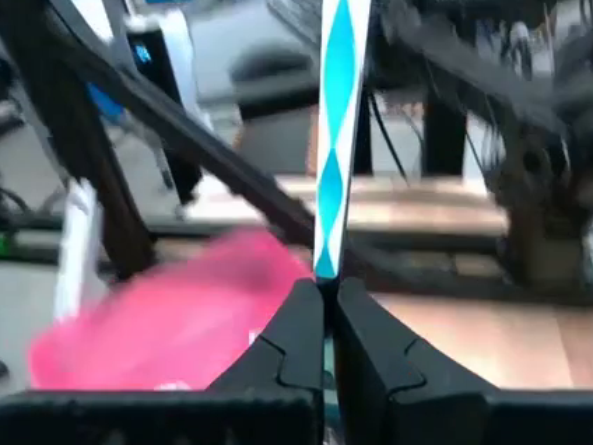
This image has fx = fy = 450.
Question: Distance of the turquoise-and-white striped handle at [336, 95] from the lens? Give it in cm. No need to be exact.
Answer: 9 cm.

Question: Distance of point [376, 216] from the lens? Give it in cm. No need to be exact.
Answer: 45 cm.

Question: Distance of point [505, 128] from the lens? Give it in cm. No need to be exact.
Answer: 29 cm.

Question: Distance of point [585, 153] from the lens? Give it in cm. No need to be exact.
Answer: 26 cm.

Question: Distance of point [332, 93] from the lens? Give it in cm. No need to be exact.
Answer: 9 cm.

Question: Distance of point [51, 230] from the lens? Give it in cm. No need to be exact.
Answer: 52 cm.

